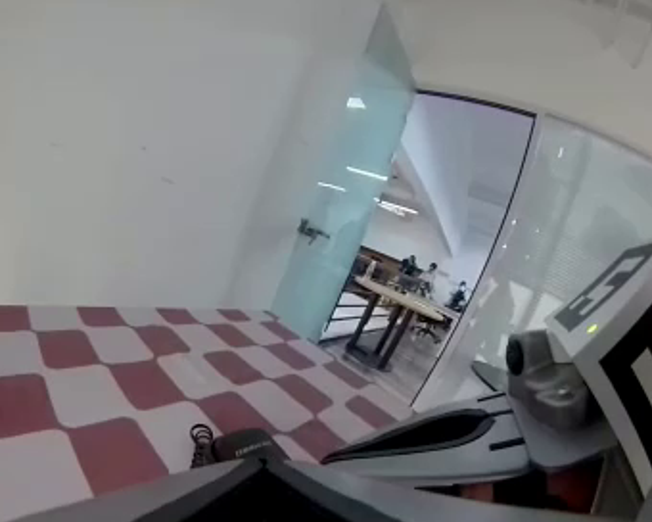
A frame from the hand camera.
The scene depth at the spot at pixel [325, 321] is 2.2m.
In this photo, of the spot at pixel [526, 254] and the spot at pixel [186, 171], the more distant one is the spot at pixel [526, 254].
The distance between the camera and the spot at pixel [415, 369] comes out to 3.3m.
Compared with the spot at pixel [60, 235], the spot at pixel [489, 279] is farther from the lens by 1.2m.
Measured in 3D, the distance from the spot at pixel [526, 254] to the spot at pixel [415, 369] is 2.0m.
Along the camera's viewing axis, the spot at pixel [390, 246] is 3.8m out.
